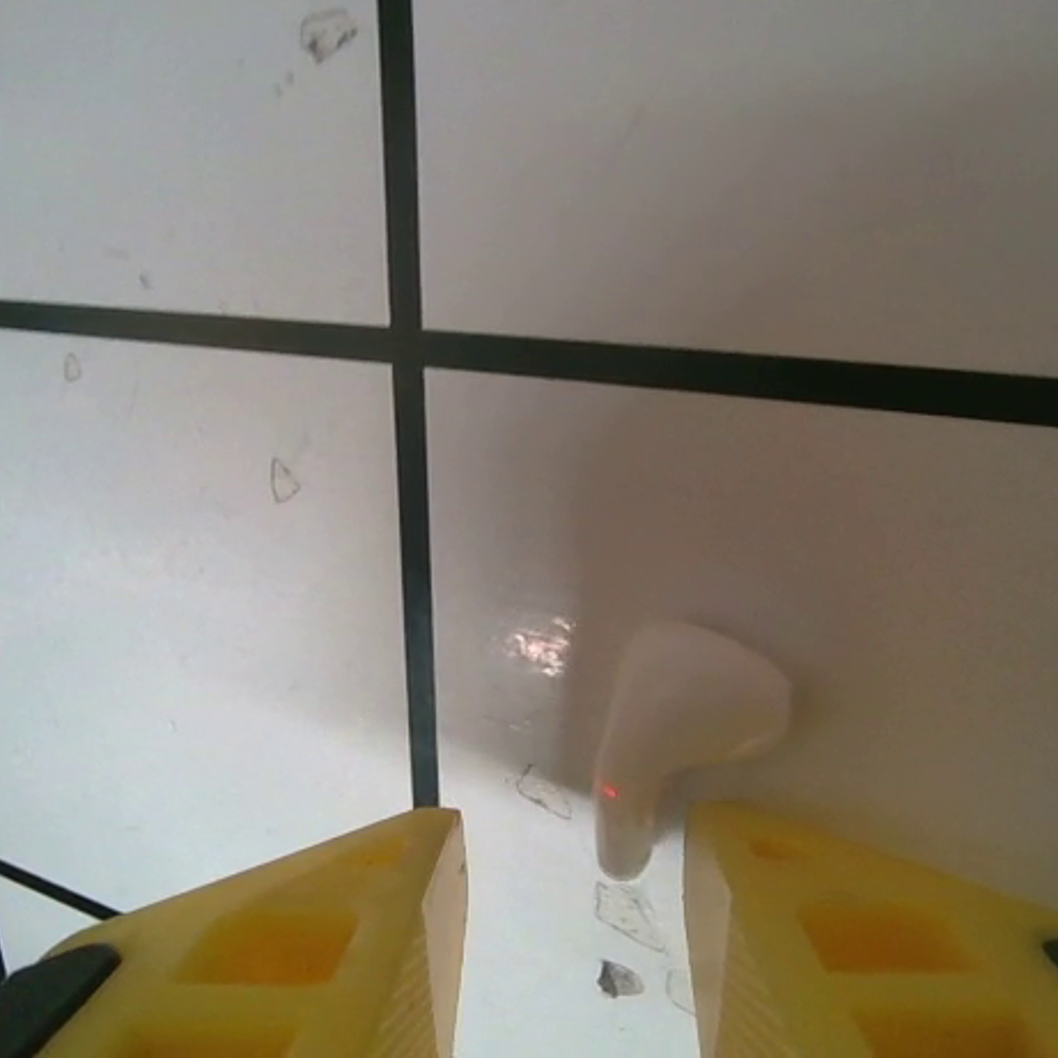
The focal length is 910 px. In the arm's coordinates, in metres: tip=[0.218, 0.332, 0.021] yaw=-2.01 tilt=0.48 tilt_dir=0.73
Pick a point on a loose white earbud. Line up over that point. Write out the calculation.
Loose white earbud: pixel (691, 710)
Where the gripper would land: (609, 804)
Offset right in the image ≈ 0.009 m
Offset up in the image ≈ 0.013 m
Image right, in the arm's axes = (cos(yaw), sin(yaw)) = (cos(-2.01), sin(-2.01)) = (-0.425, -0.905)
Image up, in the arm's axes = (-sin(yaw), cos(yaw)) = (0.905, -0.425)
Move = offset right × image right + offset up × image up = 0.009 × (-0.425, -0.905) + 0.013 × (0.905, -0.425) = (0.008, -0.014) m
New position = tip + move = (0.218, 0.332) + (0.008, -0.014) = (0.226, 0.318) m
Length of the move = √(0.008² + (-0.014)²) = 0.016 m
Lined up to begin with (within 0.02 m)? 0.016 < 0.02, so yes
